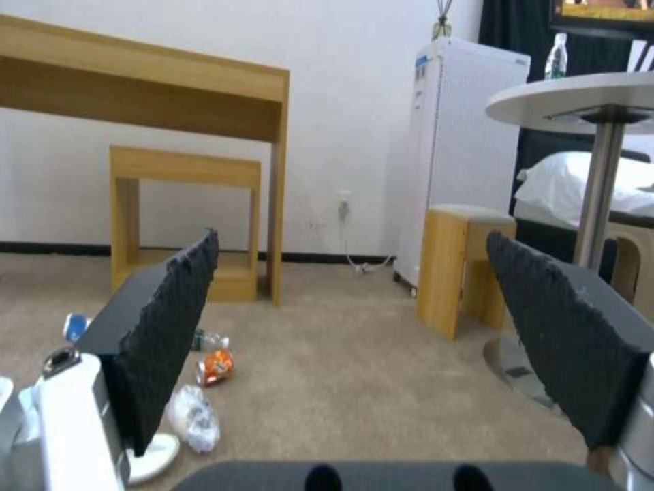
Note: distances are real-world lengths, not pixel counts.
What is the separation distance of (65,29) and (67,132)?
0.736 m

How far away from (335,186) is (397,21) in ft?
3.005

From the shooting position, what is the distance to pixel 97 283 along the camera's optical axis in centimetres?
149.9

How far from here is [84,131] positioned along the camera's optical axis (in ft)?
5.805

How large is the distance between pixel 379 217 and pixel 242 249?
940mm

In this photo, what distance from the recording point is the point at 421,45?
7.328 feet

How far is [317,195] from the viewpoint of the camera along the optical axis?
216.5cm

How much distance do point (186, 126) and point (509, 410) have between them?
163.7 cm

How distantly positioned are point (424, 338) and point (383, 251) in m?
0.992

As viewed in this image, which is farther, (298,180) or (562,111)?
(298,180)

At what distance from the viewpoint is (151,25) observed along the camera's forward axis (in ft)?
5.906

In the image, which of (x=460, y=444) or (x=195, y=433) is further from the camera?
(x=460, y=444)

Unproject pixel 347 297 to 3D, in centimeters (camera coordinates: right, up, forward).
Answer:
(9.5, -20.7, 169.9)

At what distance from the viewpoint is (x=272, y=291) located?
4.979ft

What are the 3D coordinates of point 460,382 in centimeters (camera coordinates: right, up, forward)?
(44.4, -35.4, 111.2)

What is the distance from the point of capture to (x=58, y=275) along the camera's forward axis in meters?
1.528

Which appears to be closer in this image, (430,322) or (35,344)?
(35,344)

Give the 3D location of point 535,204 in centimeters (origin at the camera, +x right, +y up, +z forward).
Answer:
(145.9, 21.1, 231.9)

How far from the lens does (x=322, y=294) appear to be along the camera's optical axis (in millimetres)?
1696

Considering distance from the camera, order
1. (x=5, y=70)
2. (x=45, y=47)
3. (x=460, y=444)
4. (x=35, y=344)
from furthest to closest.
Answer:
(x=5, y=70), (x=45, y=47), (x=35, y=344), (x=460, y=444)

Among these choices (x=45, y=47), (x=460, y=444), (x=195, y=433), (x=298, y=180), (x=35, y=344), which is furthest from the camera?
(x=298, y=180)

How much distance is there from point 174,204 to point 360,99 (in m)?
1.265

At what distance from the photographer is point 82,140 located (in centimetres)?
177.2
